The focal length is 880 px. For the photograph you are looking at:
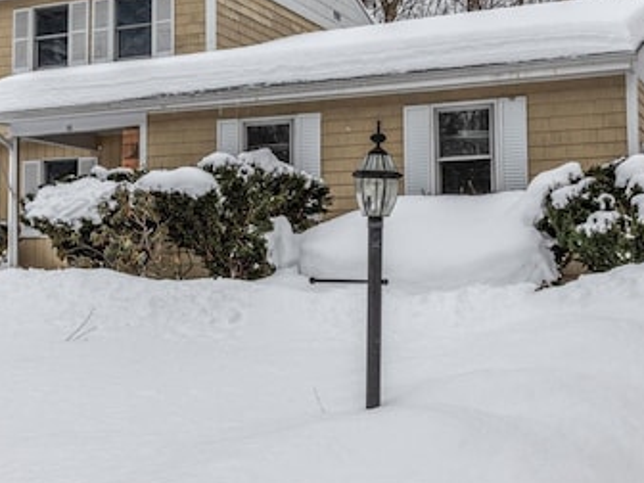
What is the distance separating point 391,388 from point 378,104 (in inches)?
268

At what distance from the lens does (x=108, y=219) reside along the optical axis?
32.4 ft

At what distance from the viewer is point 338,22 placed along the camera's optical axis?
1895cm

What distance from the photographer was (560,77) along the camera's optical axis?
10527 mm

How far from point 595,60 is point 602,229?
96.3 inches

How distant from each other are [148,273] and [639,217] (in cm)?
500

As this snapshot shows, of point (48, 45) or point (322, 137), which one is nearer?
point (322, 137)

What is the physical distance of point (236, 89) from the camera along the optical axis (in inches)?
464

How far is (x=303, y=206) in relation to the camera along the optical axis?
1102cm

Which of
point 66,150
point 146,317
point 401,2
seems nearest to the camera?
point 146,317

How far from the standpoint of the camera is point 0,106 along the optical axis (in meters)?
13.2

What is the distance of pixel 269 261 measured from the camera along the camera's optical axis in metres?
10.1

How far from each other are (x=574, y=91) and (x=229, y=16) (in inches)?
260

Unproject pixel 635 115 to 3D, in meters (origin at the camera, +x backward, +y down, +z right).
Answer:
(-10.34, -1.47, 3.63)

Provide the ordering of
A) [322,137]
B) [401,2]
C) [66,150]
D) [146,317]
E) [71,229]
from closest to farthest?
[146,317] < [71,229] < [322,137] < [66,150] < [401,2]

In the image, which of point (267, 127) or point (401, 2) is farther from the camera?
point (401, 2)

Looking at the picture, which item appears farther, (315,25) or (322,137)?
(315,25)

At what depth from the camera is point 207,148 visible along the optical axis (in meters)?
12.5

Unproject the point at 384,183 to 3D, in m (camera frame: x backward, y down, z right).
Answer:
(-4.91, -0.33, 0.34)

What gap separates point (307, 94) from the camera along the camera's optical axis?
11562 mm

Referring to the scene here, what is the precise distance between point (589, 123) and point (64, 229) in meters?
6.32

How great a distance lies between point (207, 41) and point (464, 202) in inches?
234

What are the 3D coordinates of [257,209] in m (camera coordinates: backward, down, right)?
(-9.91, -0.36, -0.73)
